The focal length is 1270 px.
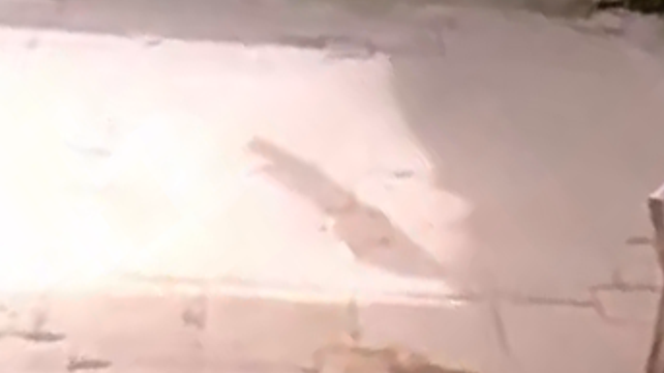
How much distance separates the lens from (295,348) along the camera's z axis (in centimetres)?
173.1

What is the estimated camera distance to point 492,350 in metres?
1.789

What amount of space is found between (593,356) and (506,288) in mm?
226

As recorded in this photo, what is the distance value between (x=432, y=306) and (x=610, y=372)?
298 millimetres

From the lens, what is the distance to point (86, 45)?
9.173 ft

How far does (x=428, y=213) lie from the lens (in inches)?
93.04

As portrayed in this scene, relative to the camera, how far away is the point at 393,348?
177.5 centimetres

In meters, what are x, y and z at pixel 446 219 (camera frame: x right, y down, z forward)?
(0.211, 0.061, 2.350)

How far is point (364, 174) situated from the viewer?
7.527ft

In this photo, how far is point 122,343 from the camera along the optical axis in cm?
171.3

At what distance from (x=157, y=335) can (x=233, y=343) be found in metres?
0.100

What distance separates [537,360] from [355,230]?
0.431 m

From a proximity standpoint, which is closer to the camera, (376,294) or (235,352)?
(235,352)

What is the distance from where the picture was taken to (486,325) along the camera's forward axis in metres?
1.871

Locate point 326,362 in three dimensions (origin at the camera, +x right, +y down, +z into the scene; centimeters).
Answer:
(-0.8, 23.7, 171.5)

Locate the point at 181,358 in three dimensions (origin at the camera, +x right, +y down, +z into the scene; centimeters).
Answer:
(-19.5, 22.5, 168.8)

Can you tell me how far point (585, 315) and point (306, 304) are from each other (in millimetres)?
422

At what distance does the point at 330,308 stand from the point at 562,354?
342mm

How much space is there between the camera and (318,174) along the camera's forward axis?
84.58 inches
